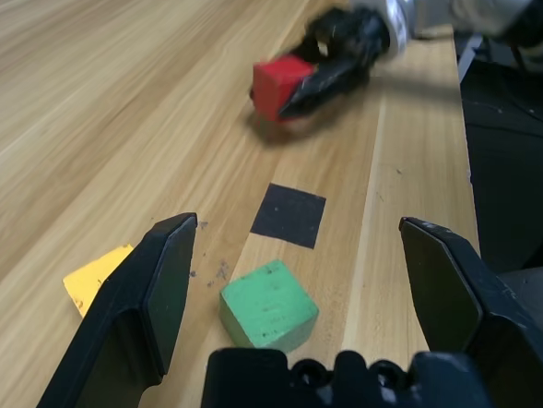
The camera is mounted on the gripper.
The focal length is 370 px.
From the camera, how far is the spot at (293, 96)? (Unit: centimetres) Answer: about 30.5 cm
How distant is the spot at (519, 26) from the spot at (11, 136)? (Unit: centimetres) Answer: about 46.9 cm
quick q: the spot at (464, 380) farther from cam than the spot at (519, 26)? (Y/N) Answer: N
